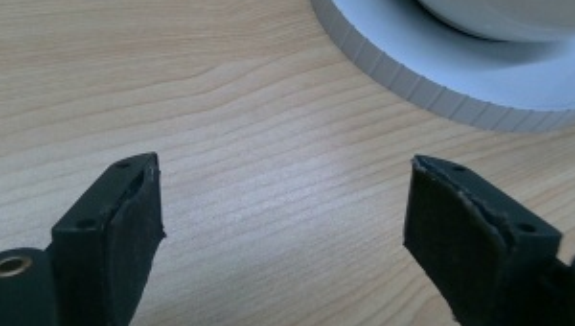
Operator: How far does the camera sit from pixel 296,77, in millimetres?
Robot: 190 millimetres
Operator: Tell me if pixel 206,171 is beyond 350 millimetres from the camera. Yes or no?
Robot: no
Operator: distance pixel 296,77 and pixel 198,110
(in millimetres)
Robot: 49 millimetres
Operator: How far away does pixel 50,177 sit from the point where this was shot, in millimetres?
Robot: 136 millimetres
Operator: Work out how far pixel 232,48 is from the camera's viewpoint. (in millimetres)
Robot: 189 millimetres
